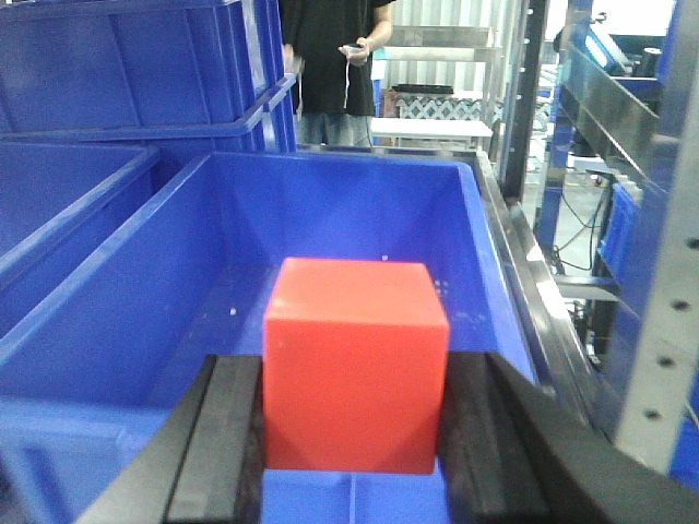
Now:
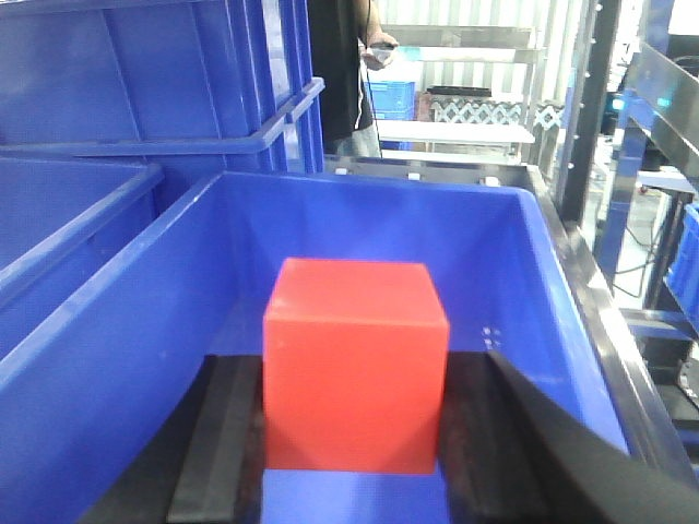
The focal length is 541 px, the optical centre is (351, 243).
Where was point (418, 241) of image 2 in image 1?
[379, 209]
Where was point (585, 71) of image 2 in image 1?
[520, 67]
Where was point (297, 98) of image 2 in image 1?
[272, 91]
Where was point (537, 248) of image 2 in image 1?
[469, 204]
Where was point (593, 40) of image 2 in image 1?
[527, 40]
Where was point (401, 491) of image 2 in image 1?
hidden
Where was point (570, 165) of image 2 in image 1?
[511, 149]
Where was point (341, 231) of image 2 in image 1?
[314, 202]
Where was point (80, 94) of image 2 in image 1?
[86, 87]
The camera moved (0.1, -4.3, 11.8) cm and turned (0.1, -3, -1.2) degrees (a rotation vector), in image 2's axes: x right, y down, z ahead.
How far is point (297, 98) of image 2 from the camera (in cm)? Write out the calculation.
Same point in image 1: (272, 91)
Lens distortion: small
Without the rotation = (272, 91) rotated by (-0.1, 3, 1.2) degrees = (304, 92)
Disparity in x = 304 - 297 = 7 px, too small to triangulate
Depth ≈ 77.9 cm
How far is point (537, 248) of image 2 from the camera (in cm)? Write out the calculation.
Same point in image 1: (469, 204)
Lens distortion: small
Without the rotation = (469, 204) rotated by (-0.1, 3, 1.2) degrees = (500, 207)
Disparity in y = 207 - 248 = -41 px
Pixels from centre = 207 - 243 = -36 px
Depth = (focal length * move down - pixels from centre * move ahead) / disparity = (541 * (-4.3) - (-36) * 11.8) / (-41) = (-2326.3 - (-424.8)) / (-41) = -1901.5 / (-41) = 46.4 cm
